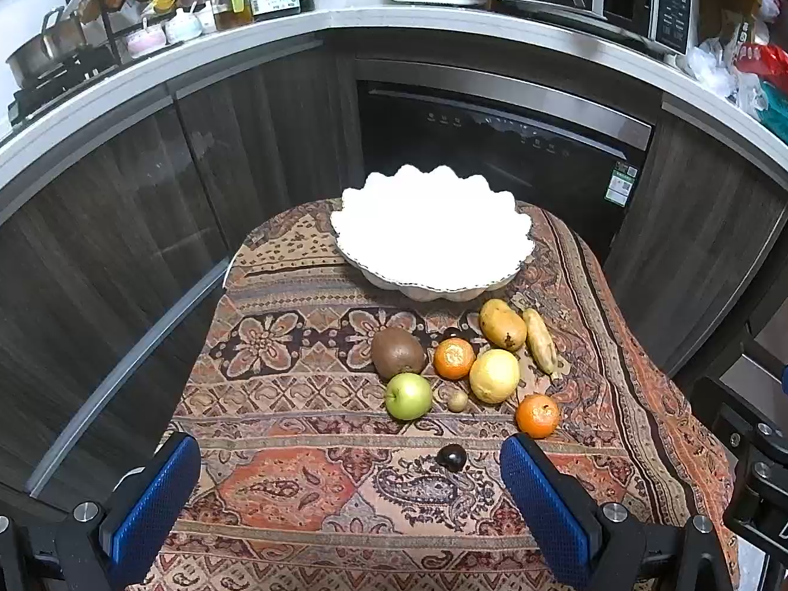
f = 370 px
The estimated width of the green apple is 0.049 metres.
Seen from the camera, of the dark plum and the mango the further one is the mango.
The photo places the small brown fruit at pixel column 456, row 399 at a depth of 0.363 metres.
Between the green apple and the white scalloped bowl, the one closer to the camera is the green apple.
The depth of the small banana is 0.388 metres.
